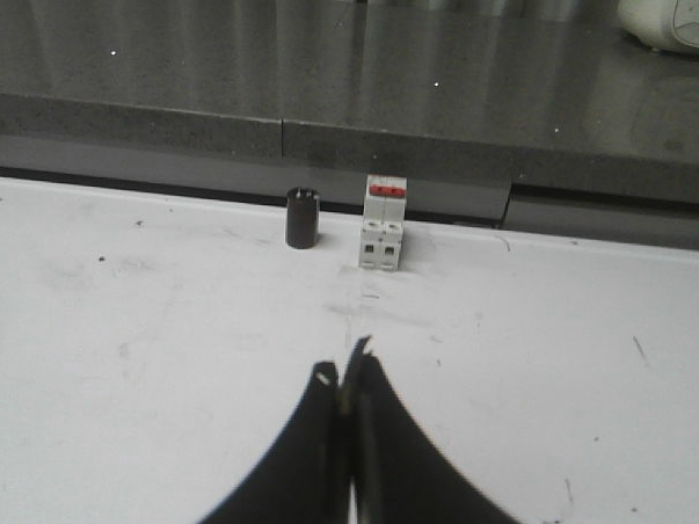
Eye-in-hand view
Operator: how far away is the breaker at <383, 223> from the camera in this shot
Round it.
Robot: 49 centimetres
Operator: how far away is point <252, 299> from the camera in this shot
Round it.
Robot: 46 centimetres
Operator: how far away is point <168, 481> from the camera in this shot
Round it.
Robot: 32 centimetres
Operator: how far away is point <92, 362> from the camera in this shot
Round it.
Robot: 39 centimetres
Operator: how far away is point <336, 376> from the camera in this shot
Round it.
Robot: 11 centimetres
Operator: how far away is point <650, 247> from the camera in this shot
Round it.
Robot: 58 centimetres
